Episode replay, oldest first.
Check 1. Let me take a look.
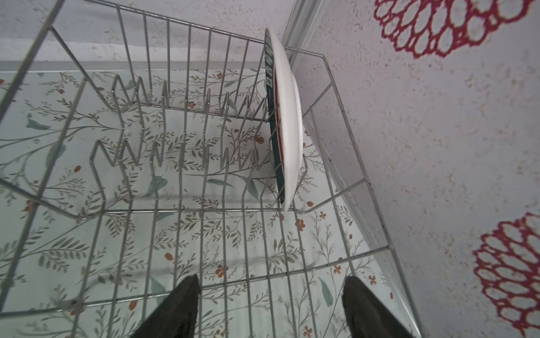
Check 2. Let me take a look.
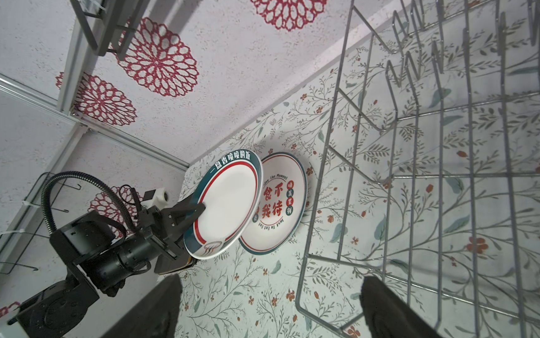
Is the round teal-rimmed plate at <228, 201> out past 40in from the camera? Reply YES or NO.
NO.
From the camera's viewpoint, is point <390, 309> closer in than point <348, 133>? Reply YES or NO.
YES.
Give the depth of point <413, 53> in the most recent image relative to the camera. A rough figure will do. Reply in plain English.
The camera is 13in from point <413, 53> in the most recent image.
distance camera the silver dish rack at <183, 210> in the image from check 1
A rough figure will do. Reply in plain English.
Maybe 11in.
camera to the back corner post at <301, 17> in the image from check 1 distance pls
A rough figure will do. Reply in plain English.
It's roughly 17in from the lens.
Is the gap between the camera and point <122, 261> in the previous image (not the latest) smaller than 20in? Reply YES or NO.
YES.
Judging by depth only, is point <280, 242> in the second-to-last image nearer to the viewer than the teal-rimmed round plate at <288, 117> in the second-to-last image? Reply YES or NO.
NO.
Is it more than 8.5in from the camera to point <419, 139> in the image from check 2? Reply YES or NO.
YES.
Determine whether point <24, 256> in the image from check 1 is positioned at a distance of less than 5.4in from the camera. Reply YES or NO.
NO.
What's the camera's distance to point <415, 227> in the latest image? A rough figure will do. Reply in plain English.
The camera is 10in from point <415, 227> in the latest image.
